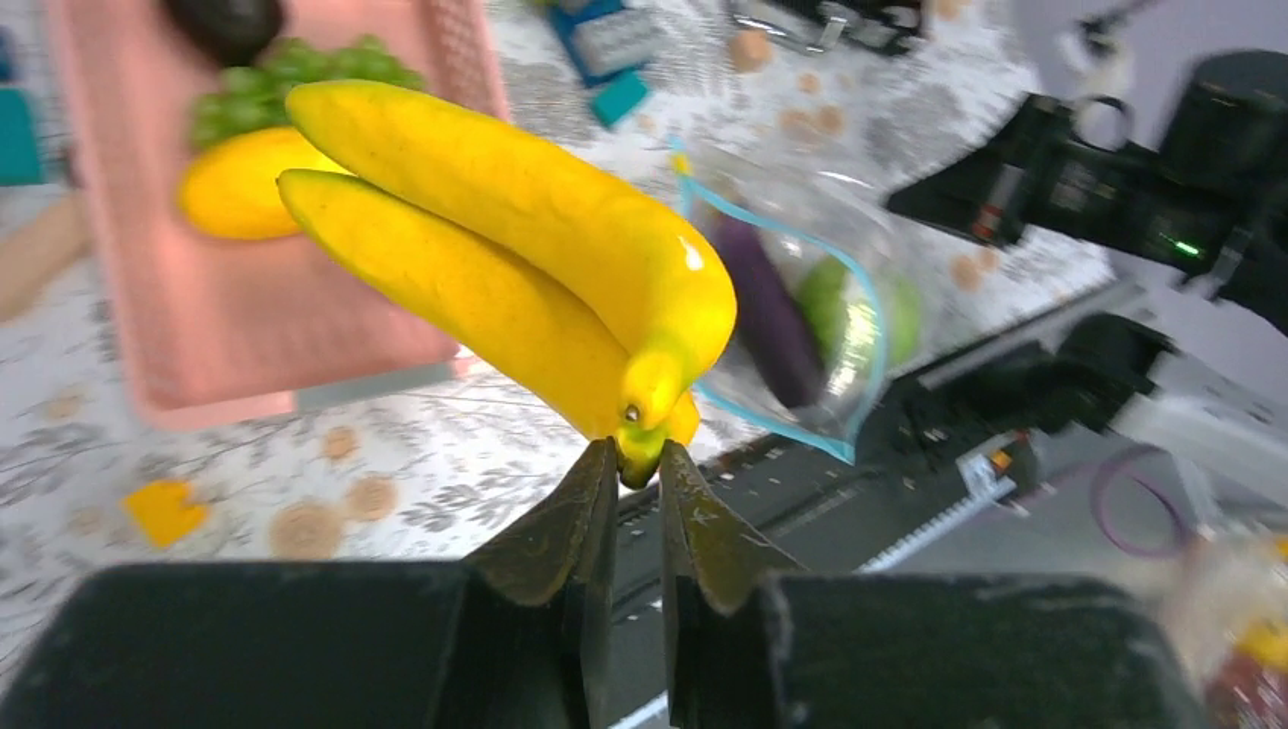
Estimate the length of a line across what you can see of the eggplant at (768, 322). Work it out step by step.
Actual span ≈ 15.4 cm
Edge pixels: (717, 226), (811, 403)
Span in the image = sqrt((811 - 717)^2 + (403 - 226)^2) = 200 px
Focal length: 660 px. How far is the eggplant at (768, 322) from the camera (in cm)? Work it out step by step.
Depth = focal length * actual span / span in the image = 660 * 15.4 / 200 = 50.8 cm
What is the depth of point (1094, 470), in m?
0.665
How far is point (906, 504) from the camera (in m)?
0.563
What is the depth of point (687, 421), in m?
0.155
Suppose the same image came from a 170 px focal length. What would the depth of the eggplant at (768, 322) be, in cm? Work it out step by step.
Depth = focal length * actual span / span in the image = 170 * 15.4 / 200 = 13.1 cm
